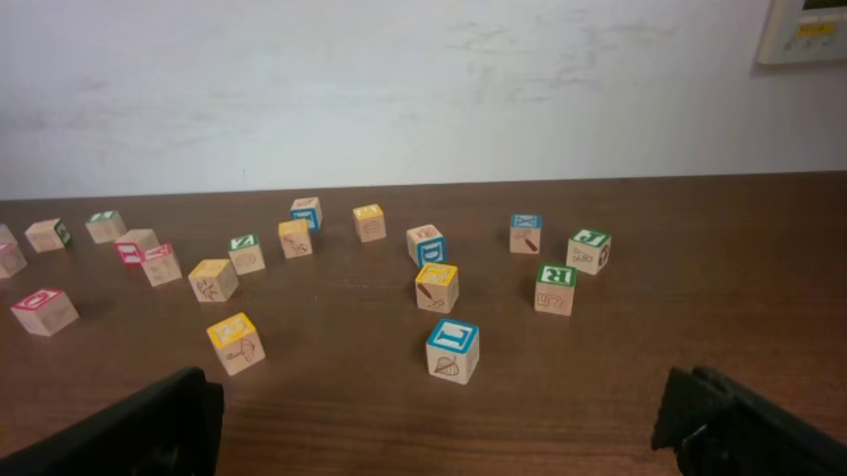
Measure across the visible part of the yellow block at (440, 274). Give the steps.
Real span ≈ 3.1 cm
Edge pixels: (419, 272), (453, 276)
Span in pixels = sqrt((453 - 419)^2 + (276 - 272)^2) = 34 px
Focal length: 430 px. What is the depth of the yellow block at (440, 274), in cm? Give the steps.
Depth = focal length * real span / span in pixels = 430 * 3.1 / 34 = 39.2 cm
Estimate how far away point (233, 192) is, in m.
0.691
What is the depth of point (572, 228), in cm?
50.7
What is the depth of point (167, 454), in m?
0.079
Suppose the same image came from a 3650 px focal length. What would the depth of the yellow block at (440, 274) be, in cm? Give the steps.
Depth = focal length * real span / span in pixels = 3650 * 3.1 / 34 = 332.8 cm
